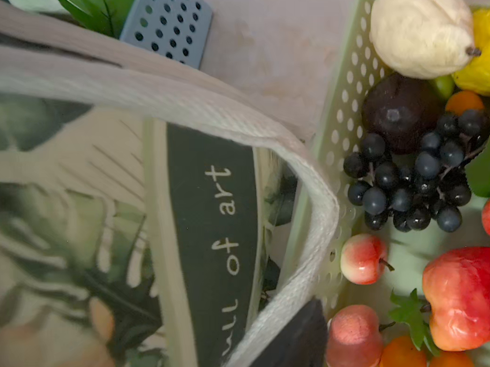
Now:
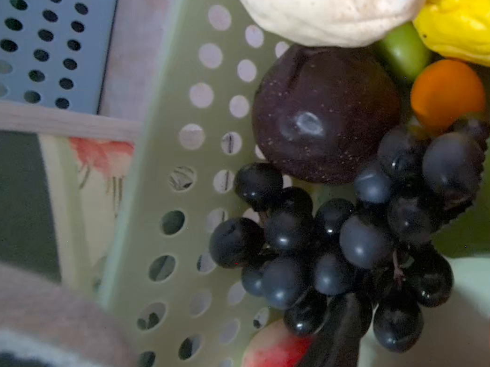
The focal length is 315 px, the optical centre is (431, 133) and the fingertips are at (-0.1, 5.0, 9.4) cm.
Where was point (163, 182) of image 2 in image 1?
[330, 136]
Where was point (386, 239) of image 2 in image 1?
[438, 165]
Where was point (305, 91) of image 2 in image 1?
[402, 97]
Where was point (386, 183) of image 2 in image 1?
[439, 139]
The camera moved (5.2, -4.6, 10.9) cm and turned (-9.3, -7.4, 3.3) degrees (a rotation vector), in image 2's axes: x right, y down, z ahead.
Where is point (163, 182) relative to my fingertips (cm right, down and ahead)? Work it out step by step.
Same point in image 1: (330, 136)
Lens distortion: small
Without the rotation = (330, 136) rotated by (9.3, 7.4, -3.3) degrees = (371, 90)
Parallax in x = 371 - 163 = 208 px
Pixels from centre = 371 - 431 = -60 px
Depth = (focal length * move right - pixels from centre * move ahead) / parallax = (315 * 5.2 - (-60) * 10.9) / 208 = (1638 - (-654)) / 208 = 2292 / 208 = 11.0 cm
Right of the camera = (x - centre x) * depth / focal length = (163 - 431) * 11.0 / 315 = -9.4 cm
Down from the camera = (y - centre y) * depth / focal length = (182 - 133) * 11.0 / 315 = 1.7 cm
Offset = (right, down, depth) - fingertips = (-9.4, 1.7, 11.0) - (-0.1, 5.0, 9.4) = (-9.3, -3.3, 1.6) cm
Between the fingers? no
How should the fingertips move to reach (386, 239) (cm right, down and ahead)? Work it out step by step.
Same point in image 1: (438, 165)
Lens distortion: small
Without the rotation = (438, 165) rotated by (9.3, 7.4, -3.3) degrees = (479, 112)
Parallax in y = 112 - 239 = -127 px
Pixels from centre = 112 - 133 = -21 px
Depth = (focal length * move down - pixels from centre * move ahead) / parallax = (315 * (-4.6) - (-21) * 10.9) / (-127) = (-1449 - (-228.9)) / (-127) = -1220.1 / (-127) = 9.6 cm
Right of the camera ~ -1.4 cm
Down from the camera ~ 3.0 cm
Offset = (right, down, depth) - fingertips = (-1.4, 3.0, 9.6) - (-0.1, 5.0, 9.4) = (-1.3, -2.0, 0.2) cm
Between the fingers? maybe
